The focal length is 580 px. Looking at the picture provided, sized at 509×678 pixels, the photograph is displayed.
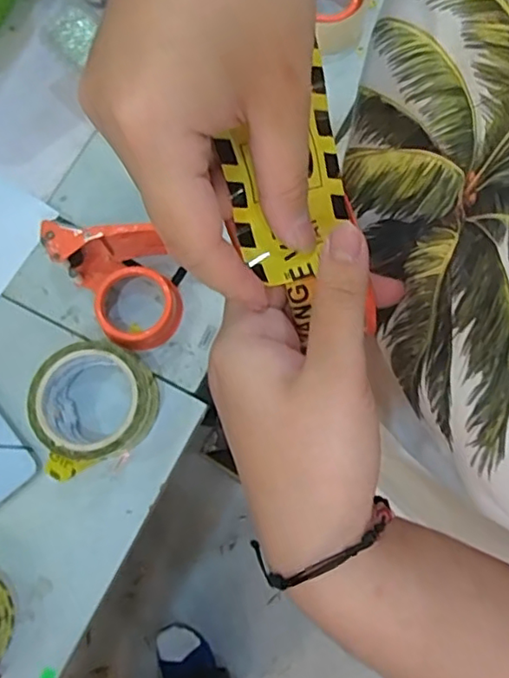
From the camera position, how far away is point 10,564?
554mm

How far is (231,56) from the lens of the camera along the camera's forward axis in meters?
0.168

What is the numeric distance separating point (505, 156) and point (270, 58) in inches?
3.43

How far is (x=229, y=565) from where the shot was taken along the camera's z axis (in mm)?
1243

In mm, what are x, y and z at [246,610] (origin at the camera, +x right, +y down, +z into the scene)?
(-8, 548, 1225)

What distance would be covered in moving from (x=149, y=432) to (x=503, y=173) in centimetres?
43.2

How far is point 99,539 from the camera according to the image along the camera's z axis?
1.799 feet

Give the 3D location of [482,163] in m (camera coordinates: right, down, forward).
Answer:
(0.083, -0.064, 0.201)

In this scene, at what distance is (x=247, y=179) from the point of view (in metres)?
0.221

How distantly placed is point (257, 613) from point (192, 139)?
3.983 ft

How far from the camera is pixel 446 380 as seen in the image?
0.204 meters

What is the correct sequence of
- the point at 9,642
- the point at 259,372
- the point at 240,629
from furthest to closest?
1. the point at 240,629
2. the point at 9,642
3. the point at 259,372

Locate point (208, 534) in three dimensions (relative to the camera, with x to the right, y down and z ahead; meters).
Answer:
(-0.088, 0.405, 1.258)

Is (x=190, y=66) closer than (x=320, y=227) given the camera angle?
Yes

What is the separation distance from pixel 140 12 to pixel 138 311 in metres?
0.422

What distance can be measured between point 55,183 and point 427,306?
48.9 centimetres

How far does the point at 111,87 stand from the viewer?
0.554ft

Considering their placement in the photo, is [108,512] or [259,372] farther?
[108,512]

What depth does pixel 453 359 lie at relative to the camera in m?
0.199

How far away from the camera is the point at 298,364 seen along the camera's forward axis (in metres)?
0.217

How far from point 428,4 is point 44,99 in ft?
1.676

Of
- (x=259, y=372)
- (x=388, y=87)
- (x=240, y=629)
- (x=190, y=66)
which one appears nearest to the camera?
(x=190, y=66)

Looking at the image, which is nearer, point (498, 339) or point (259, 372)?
point (498, 339)
